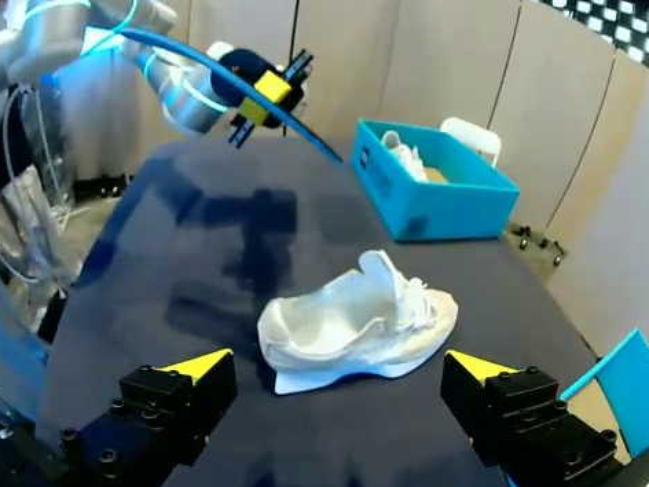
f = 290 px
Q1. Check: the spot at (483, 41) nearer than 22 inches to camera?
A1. No

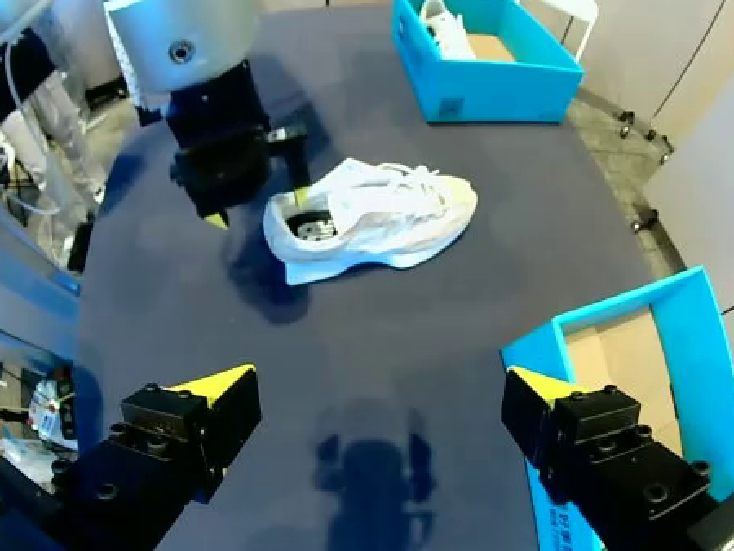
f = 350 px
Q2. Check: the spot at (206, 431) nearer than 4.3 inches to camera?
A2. Yes

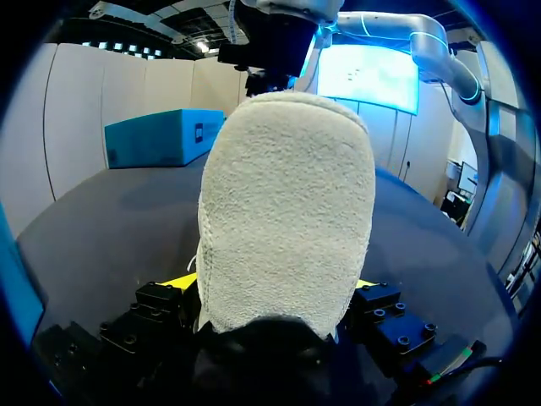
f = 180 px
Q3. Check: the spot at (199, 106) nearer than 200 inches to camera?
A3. Yes

